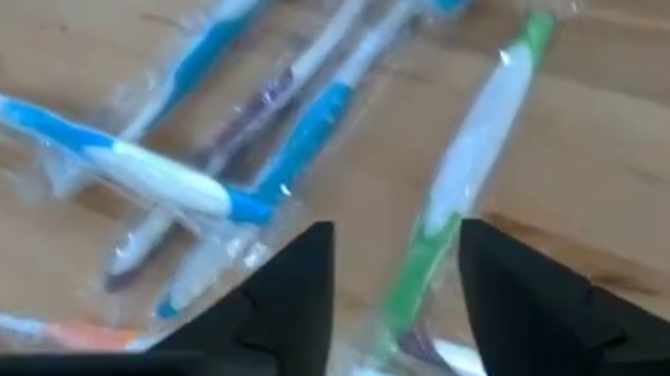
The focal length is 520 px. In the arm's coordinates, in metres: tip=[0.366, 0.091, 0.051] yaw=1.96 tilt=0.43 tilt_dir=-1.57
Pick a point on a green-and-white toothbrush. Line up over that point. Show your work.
Green-and-white toothbrush: pixel (465, 173)
Where the gripper would land: (460, 178)
Offset right in the picture ≈ 0.001 m
Offset up in the picture ≈ 0.002 m
Picture right, in the arm's axes = (cos(yaw), sin(yaw)) = (cos(1.96), sin(1.96)) = (-0.379, 0.925)
Picture up, in the arm's axes = (-sin(yaw), cos(yaw)) = (-0.925, -0.379)
Move = offset right * picture right + offset up * picture up = 0.001 * (-0.379, 0.925) + 0.002 * (-0.925, -0.379) = (-0.002, 0.000) m
Goal = tip + move = (0.366, 0.091) + (-0.002, 0.000) = (0.364, 0.091) m
Length of the move = sqrt((-0.002)^2 + 0.000^2) = 0.002 m
Lined up to begin with (within 0.02 m)? 0.002 < 0.02, so yes
